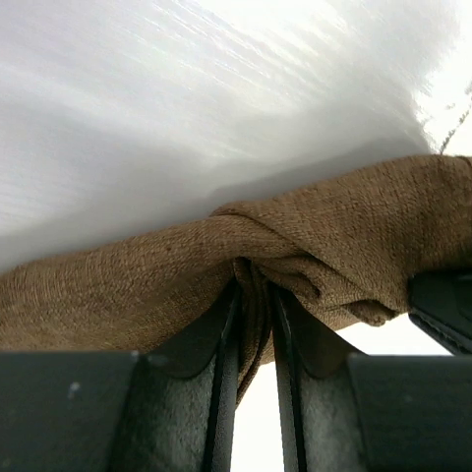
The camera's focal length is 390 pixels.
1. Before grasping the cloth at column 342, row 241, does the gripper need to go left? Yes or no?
no
